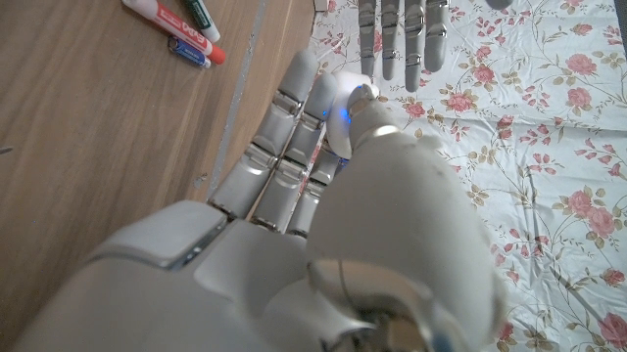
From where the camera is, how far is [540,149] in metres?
0.542

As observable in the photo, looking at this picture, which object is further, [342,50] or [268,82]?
[342,50]

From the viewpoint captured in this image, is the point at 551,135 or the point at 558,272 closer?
the point at 558,272

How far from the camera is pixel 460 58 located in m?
0.620

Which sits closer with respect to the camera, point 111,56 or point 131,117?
point 111,56

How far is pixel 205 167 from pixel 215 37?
5.94 inches

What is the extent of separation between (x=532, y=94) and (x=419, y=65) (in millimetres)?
585

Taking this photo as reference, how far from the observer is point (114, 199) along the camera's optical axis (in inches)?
7.42

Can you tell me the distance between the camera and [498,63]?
0.602 m

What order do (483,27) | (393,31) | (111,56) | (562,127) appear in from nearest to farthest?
(111,56) < (393,31) < (562,127) < (483,27)

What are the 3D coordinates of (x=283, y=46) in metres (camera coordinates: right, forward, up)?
(-0.080, 0.511, 0.298)

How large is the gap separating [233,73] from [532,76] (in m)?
0.750

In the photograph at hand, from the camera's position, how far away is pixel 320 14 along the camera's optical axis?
741 millimetres

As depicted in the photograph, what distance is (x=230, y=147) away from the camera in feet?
1.137

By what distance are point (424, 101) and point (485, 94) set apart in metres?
0.157

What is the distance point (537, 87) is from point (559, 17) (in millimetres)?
218

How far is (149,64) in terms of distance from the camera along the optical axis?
20.8 cm

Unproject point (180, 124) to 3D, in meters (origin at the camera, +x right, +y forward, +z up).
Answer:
(-0.157, 0.249, 0.062)

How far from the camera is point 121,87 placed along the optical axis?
0.186 meters

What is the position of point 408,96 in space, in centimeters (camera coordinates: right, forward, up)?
(25.4, 61.3, 22.8)

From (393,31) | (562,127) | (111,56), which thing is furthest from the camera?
(562,127)

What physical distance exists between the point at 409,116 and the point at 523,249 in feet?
1.272

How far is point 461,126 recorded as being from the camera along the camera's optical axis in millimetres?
576
